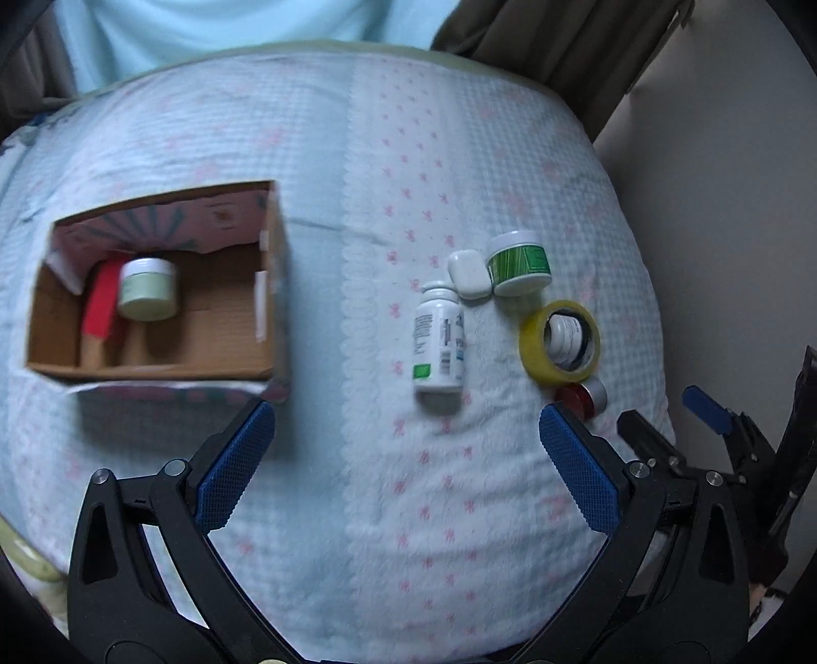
Horizontal centring check: should the cardboard box at (222, 236) move left or right, with the camera held still?
Right.

Toward the cardboard box at (222, 236) in the image: is the white pill bottle at (438, 360) moved up or down?
Up.

The cardboard box at (222, 236): which way does the white pill bottle at (438, 360) have to move to get there, right or left?
Left.

With fingers that open to 3 in, is the white pill bottle at (438, 360) narrow enough for the gripper to close around it? Return a boolean.
True

